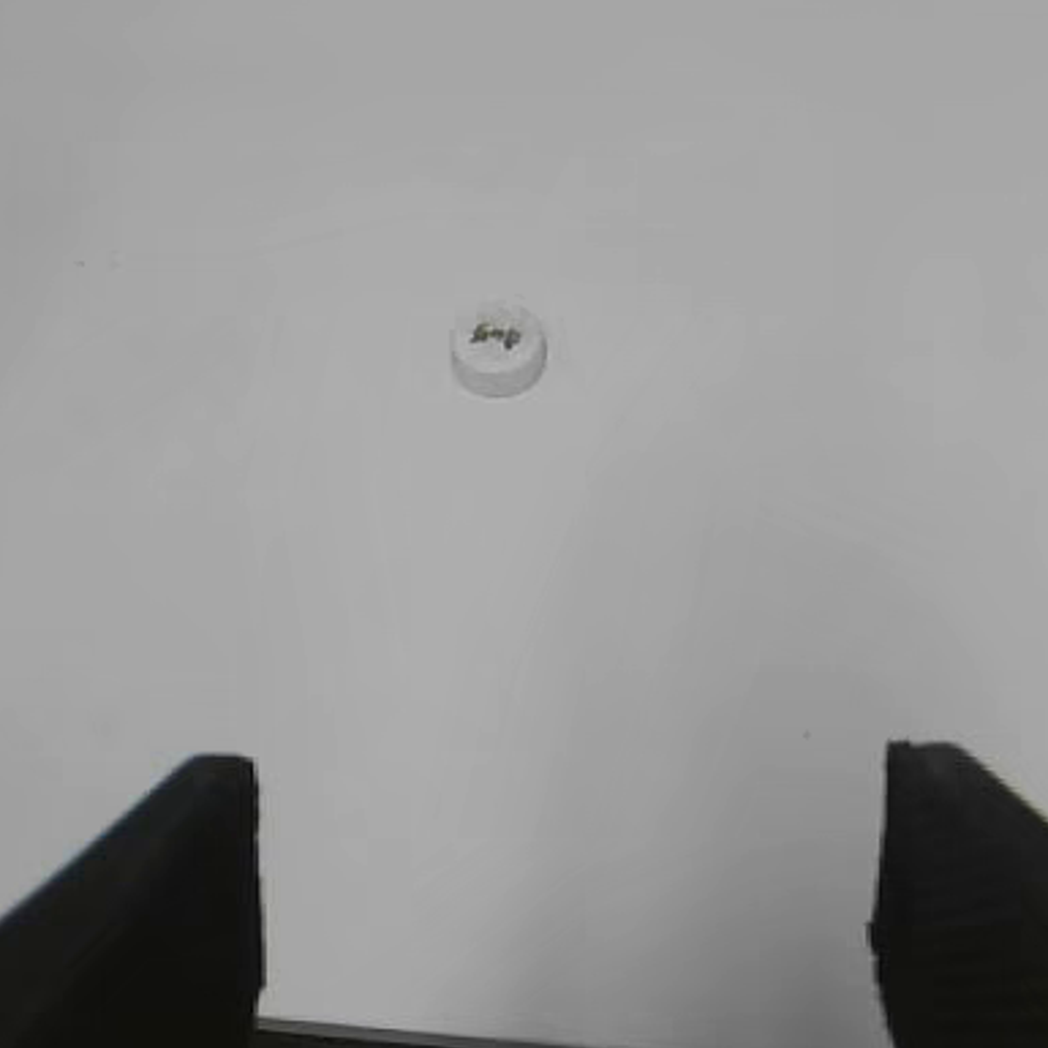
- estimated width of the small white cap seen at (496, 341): 0.03m
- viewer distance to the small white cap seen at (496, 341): 0.43m
